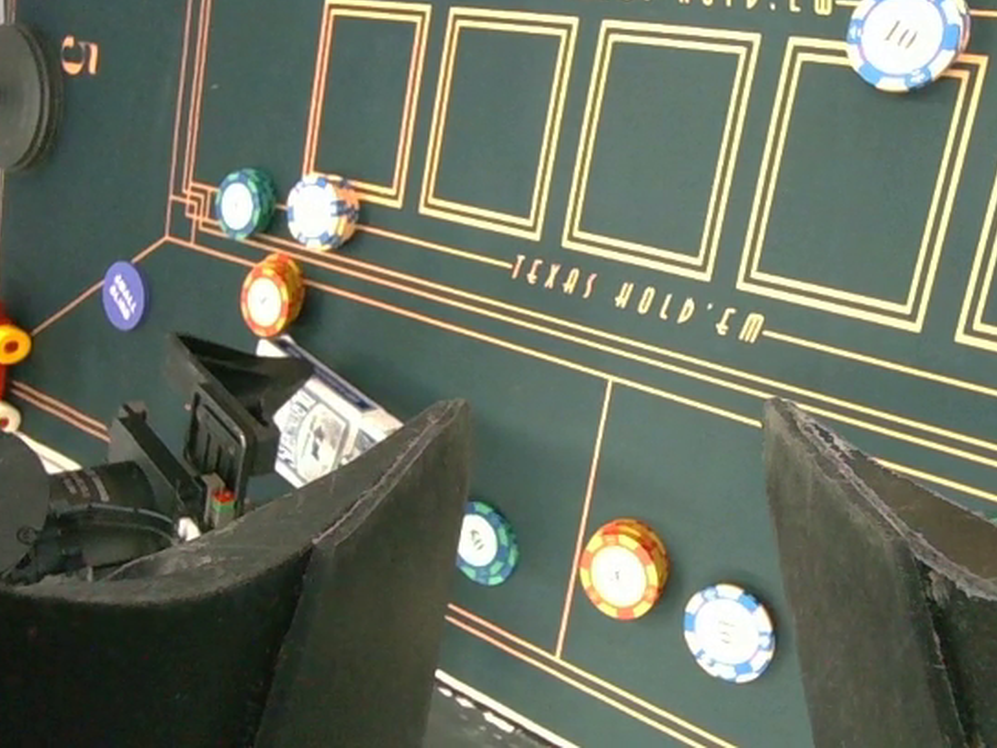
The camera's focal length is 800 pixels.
1. Check: the blue-white chip near x=731, y=638 lies to the left of the end effector? Yes or no?
No.
2. Would the blue-white chip near x=731, y=638 remain out ahead of the end effector after it moves 4 in forward? Yes or no?
No.
